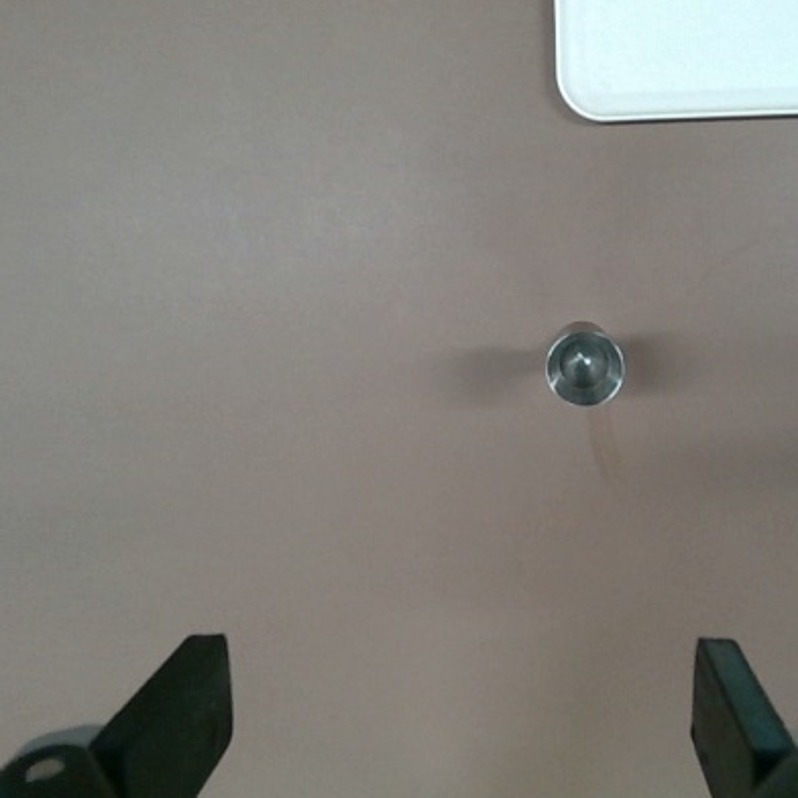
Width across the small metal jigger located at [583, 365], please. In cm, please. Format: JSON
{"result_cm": 5.9}

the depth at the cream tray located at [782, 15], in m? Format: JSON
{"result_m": 0.558}

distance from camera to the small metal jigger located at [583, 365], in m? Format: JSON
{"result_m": 0.584}

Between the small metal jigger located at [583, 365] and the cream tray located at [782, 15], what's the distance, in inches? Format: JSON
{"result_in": 11.3}

